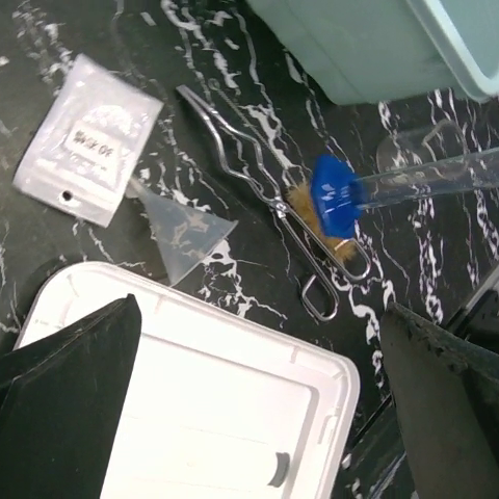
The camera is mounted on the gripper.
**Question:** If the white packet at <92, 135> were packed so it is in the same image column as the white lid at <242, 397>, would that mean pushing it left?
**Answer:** no

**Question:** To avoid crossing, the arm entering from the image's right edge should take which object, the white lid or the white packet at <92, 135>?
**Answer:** the white lid

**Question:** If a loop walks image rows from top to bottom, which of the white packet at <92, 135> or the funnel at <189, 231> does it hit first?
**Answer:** the white packet

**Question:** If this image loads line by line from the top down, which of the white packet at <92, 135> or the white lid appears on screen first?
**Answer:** the white packet

